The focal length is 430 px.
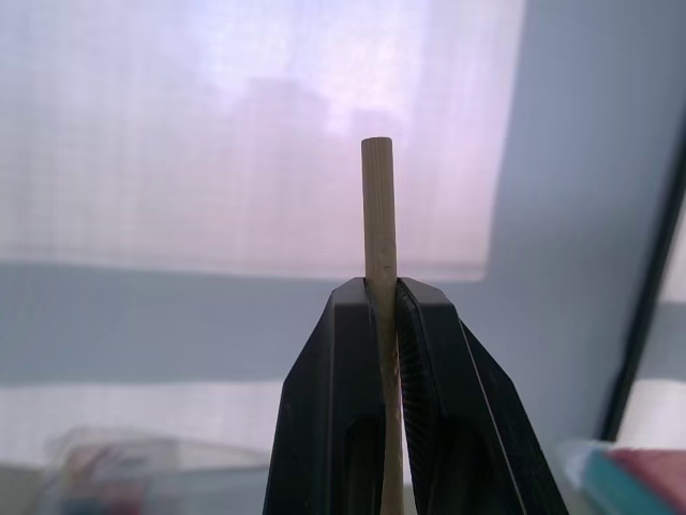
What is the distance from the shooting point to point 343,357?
6.6 cm

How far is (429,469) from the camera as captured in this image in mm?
64

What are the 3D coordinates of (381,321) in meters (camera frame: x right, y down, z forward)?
(0.008, 0.014, 0.094)

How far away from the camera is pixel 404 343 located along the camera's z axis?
0.08 meters

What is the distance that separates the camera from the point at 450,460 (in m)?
0.06

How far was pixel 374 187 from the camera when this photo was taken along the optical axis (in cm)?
9.9

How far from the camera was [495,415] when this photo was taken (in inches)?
2.46

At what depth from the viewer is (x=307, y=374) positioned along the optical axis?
0.07 metres

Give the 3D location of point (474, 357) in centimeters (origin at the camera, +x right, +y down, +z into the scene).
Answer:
(2.2, 1.6, 7.0)

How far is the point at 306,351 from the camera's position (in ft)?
0.24

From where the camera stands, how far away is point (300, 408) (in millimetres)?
63

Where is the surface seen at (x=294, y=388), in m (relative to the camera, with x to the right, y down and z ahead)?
(-0.008, 0.020, 0.066)
